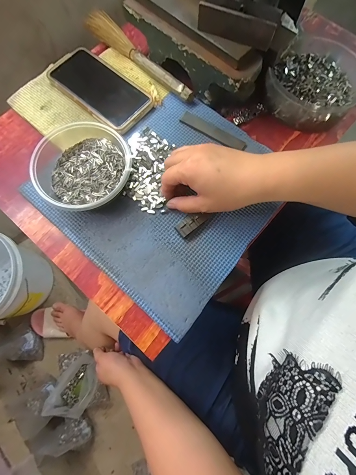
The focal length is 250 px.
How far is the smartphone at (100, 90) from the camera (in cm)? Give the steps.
Opposite edges: (58, 62), (137, 123)
True span parallel to the image plane ≈ 14.5 cm
Span in the image = √((137 - 58)² + (123 - 62)²) = 100 px
Distance from the camera = focal length × true span / span in the image = 250 × 14.5 / 100 = 36.2 cm
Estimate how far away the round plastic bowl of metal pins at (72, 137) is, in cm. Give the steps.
Opposite edges: (29, 166), (131, 166)
True span parallel to the image plane ≈ 12.7 cm
Span in the image = 131 - 29 = 102 px
Distance from the camera = focal length × true span / span in the image = 250 × 12.7 / 102 = 31.1 cm
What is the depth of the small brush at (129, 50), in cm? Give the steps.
Opposite edges: (89, 13), (187, 101)
True span parallel to the image plane ≈ 19.9 cm
Span in the image = √((187 - 89)² + (101 - 13)²) = 132 px
Distance from the camera = focal length × true span / span in the image = 250 × 19.9 / 132 = 37.7 cm
